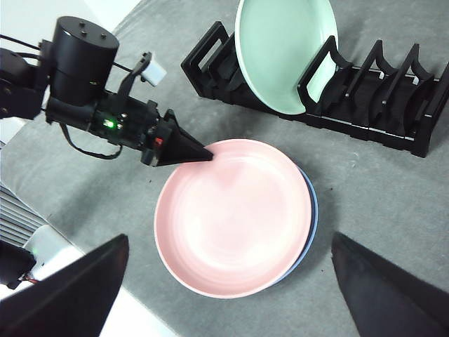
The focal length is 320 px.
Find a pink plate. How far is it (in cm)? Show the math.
Pixel: (233, 217)
Edge pixels: (166, 267), (299, 172)
Size in pixels = √((299 - 166)² + (267 - 172)²) = 163 px
Actual size ≈ 20.7 cm
Depth = focal length × actual size / size in pixels = 320 × 20.7 / 163 = 40.6 cm
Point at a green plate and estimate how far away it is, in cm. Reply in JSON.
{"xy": [281, 34], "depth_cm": 45.7}
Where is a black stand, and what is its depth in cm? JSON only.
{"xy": [390, 107], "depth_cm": 38.8}
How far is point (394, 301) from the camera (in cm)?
8.3
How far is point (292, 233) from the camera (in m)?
0.394
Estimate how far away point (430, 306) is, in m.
0.073
